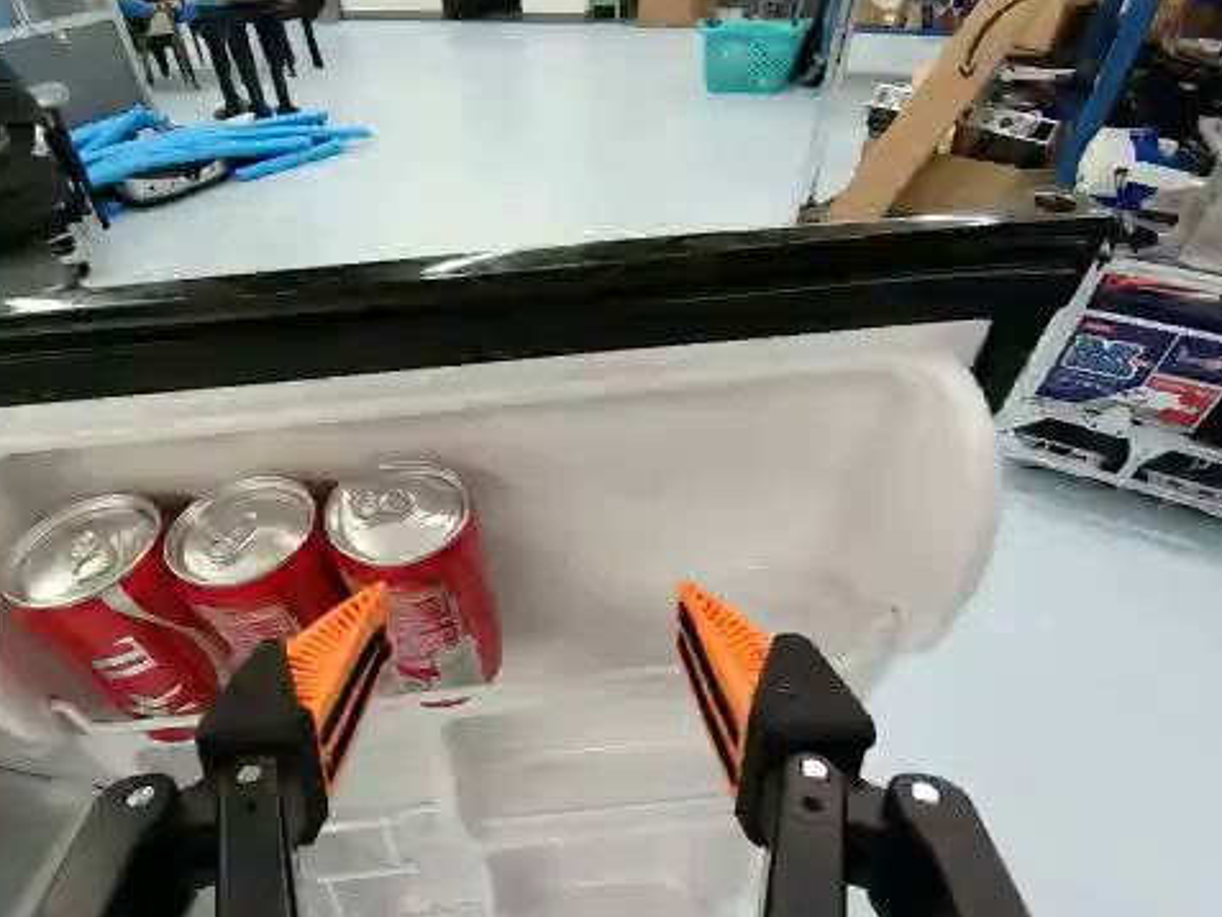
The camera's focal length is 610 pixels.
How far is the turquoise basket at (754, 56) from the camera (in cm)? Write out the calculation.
Actual span ≈ 54.3 cm
Edge pixels: (700, 56), (803, 56)
Span in the image = 803 - 700 = 103 px
Depth = focal length × actual span / span in the image = 610 × 54.3 / 103 = 321.6 cm
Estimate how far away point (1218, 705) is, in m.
0.892
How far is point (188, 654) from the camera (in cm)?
24.0
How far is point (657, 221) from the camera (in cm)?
225.6
